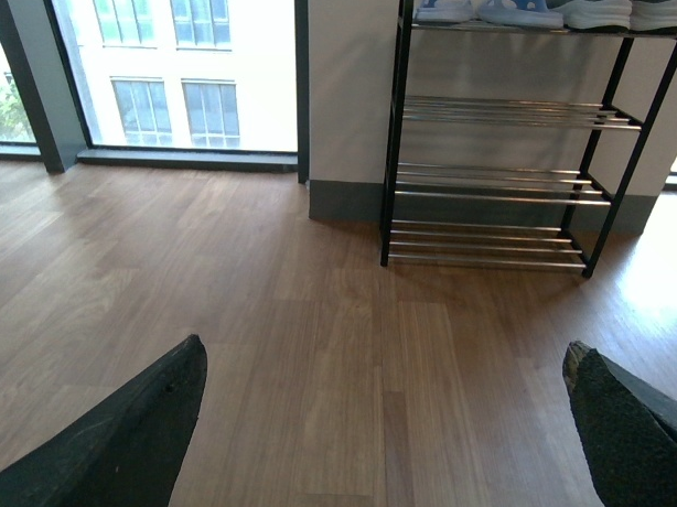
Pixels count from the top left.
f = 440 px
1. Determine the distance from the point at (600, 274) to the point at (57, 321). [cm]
122.1 cm
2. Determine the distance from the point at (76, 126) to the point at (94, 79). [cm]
18.7 cm
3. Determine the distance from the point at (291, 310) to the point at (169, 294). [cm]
27.7 cm
